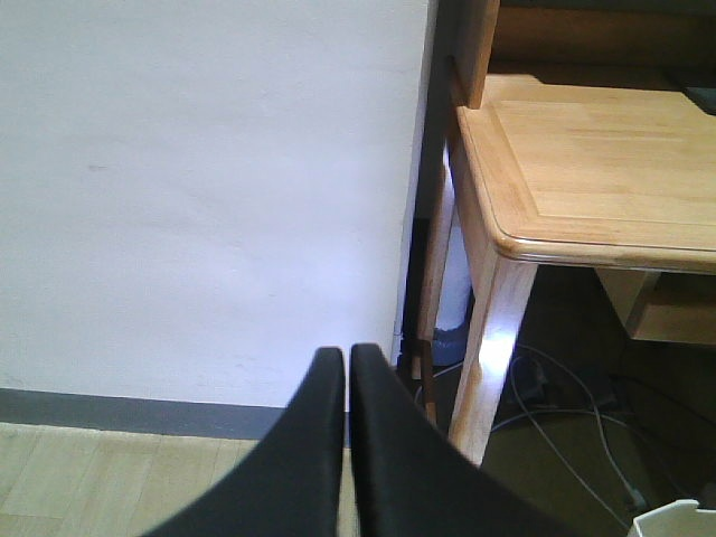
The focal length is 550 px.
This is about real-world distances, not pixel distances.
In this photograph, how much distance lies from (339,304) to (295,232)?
16.2 cm

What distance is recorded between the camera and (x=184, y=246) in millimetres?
887

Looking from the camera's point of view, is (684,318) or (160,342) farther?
(160,342)

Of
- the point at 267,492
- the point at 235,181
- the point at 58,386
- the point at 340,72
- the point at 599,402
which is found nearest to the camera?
the point at 267,492

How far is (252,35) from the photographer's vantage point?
0.686 metres

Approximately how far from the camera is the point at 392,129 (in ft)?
2.446

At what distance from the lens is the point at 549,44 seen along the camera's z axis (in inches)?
34.54

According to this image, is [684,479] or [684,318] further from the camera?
[684,479]

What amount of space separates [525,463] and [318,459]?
1.219 m

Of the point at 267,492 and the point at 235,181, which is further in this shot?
the point at 235,181

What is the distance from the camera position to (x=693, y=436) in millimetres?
1215

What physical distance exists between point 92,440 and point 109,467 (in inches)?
3.23

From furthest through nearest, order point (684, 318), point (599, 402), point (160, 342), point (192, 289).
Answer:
point (599, 402)
point (160, 342)
point (192, 289)
point (684, 318)

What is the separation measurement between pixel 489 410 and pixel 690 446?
32.30 inches

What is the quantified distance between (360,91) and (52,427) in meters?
0.985

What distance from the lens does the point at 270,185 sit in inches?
31.89

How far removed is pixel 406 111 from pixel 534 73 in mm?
253

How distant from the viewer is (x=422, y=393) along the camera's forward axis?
1.157 metres

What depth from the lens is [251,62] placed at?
707 mm

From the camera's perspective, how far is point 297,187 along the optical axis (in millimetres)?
809

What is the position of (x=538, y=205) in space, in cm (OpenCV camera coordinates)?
(18.5, -3.8, 53.3)

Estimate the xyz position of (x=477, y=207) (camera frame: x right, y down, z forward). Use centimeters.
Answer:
(13.7, -3.9, 57.5)

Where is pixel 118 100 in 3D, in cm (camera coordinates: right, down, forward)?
(-30.4, -19.5, 74.8)
